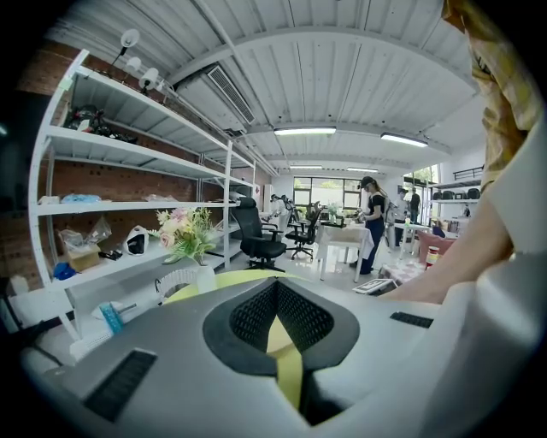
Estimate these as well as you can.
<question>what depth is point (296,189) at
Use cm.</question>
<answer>about 554.3 centimeters</answer>
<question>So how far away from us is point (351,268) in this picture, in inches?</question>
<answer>about 82.0 inches</answer>
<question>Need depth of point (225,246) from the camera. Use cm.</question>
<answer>about 200.3 centimeters</answer>
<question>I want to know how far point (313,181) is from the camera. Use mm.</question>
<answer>about 5332 millimeters</answer>
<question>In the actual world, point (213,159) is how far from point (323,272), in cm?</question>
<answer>about 286.9 centimeters</answer>
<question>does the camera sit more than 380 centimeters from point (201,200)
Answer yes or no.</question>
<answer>no</answer>
